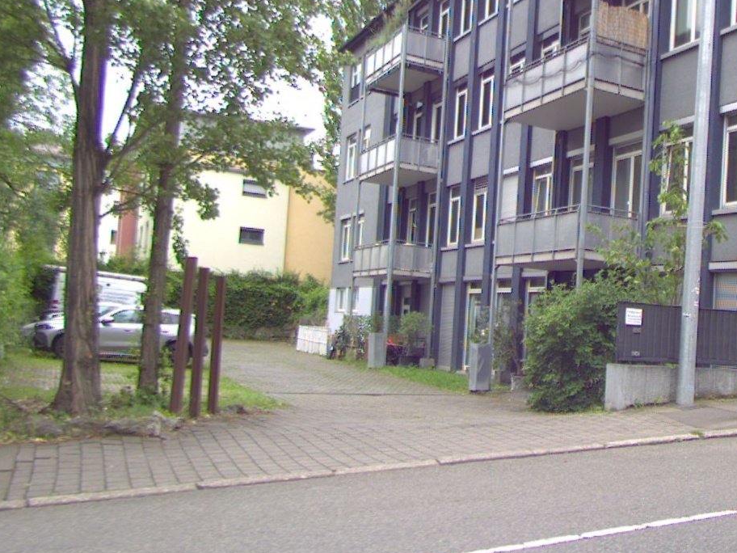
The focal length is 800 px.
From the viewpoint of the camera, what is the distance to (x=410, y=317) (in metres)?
28.2

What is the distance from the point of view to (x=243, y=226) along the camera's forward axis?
50.5 metres

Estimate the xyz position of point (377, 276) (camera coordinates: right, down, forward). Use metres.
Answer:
(0.47, -0.01, 34.93)

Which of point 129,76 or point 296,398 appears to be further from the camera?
point 296,398

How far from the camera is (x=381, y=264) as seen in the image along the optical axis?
29.2 meters

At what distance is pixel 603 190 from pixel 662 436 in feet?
38.6

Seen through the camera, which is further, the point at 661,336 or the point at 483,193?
the point at 483,193

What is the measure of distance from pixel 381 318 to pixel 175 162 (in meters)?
23.1

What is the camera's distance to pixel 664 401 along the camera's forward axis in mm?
11633

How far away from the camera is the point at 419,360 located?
28.4 m

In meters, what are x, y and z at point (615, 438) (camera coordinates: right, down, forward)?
(2.95, 1.88, 9.22)

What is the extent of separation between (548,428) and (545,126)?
14.5 metres

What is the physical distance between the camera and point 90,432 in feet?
30.6

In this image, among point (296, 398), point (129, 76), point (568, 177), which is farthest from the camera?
point (568, 177)

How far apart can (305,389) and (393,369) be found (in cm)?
753

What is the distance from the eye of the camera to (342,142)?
40635 millimetres

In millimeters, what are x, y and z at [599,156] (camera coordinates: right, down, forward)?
(5929, -2998, 19966)

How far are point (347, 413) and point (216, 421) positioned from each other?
8.59 feet

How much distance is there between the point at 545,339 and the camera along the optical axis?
1529cm

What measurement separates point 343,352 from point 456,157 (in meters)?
8.60

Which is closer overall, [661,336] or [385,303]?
[661,336]

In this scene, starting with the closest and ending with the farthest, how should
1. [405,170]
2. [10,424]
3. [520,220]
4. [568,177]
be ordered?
[10,424] → [520,220] → [568,177] → [405,170]

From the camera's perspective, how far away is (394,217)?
3327cm
